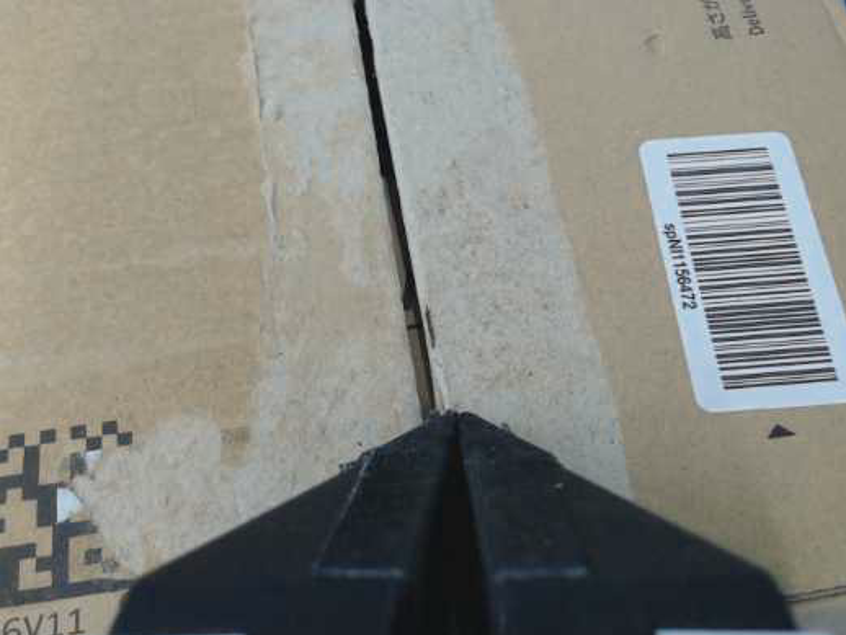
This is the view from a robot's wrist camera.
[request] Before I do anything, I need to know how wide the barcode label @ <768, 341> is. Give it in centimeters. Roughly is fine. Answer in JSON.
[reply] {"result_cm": 3}
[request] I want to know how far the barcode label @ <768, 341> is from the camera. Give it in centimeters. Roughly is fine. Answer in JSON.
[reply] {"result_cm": 18}
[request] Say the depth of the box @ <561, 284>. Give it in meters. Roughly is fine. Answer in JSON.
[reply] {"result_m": 0.18}
